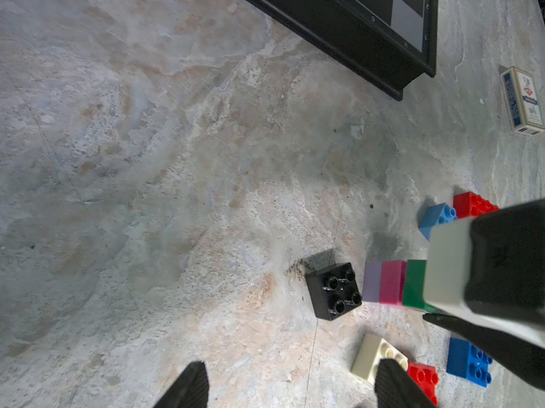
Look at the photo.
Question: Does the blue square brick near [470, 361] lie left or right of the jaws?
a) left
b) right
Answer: b)

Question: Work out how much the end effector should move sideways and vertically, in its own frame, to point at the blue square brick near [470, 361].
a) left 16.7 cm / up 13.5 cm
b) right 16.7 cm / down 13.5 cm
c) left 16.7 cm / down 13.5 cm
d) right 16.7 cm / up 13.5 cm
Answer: b)

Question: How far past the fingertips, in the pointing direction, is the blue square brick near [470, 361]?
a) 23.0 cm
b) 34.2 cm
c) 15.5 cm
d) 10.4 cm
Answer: d)

